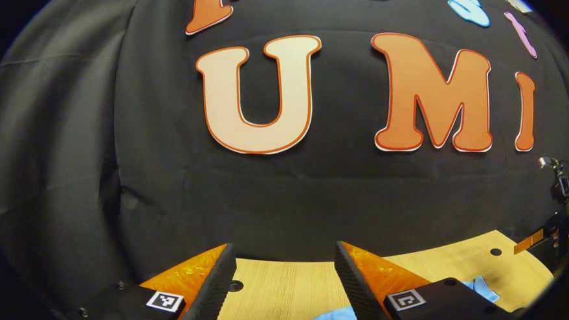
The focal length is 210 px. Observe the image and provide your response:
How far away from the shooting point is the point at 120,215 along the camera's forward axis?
460 mm

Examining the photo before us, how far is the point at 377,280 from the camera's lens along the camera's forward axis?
86 mm

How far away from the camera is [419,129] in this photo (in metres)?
0.382

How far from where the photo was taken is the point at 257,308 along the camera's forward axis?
0.365 meters

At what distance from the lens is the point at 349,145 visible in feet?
1.465

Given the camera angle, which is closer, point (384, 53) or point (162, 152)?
point (384, 53)

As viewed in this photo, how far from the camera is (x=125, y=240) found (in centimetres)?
45.4

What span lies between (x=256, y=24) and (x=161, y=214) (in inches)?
26.61

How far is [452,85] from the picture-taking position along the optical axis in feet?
1.066

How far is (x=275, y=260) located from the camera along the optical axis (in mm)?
574

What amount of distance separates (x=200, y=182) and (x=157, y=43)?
1.786ft

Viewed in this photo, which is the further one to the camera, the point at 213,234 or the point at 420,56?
the point at 213,234

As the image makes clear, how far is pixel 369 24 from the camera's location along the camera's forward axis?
0.362 metres

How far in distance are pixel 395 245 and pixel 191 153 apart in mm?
653

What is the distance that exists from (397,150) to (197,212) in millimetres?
586

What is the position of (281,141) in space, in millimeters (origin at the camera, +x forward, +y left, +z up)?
(485, 6, 49)

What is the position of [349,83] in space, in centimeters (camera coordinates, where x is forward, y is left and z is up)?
(41.3, -14.2, 19.2)

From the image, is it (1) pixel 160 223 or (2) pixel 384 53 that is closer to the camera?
(2) pixel 384 53

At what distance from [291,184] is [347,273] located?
1.302 ft

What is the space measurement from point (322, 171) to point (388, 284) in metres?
0.403

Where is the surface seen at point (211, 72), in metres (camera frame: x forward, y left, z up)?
(0.496, 0.198, 0.273)
